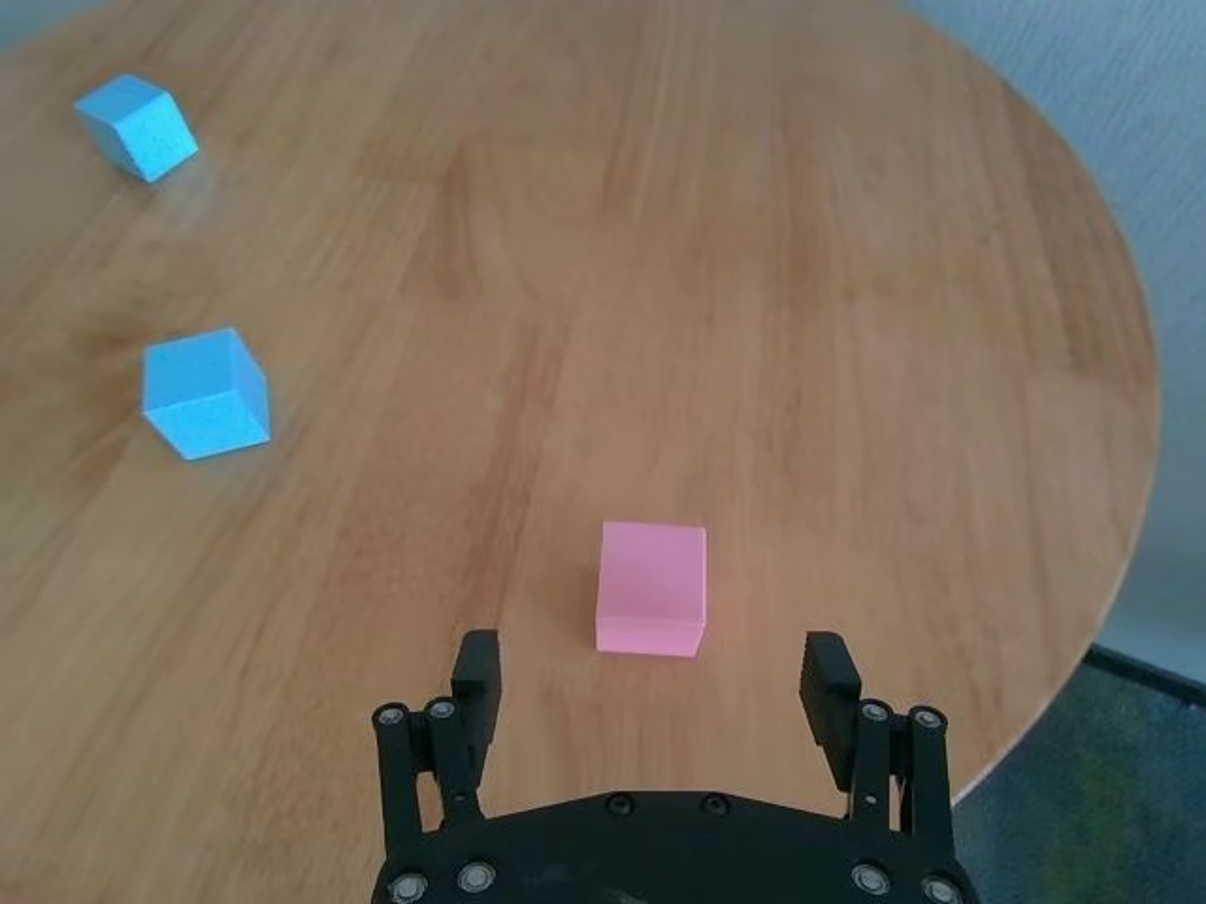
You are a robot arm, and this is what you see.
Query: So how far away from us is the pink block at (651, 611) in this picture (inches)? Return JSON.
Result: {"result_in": 8.0}
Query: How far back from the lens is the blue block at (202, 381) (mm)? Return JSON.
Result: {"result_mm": 248}
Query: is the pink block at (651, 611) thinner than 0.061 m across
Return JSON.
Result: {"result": true}
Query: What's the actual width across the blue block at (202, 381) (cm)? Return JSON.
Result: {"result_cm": 4.1}
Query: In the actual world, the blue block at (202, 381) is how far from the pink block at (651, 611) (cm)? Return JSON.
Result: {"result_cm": 16.8}
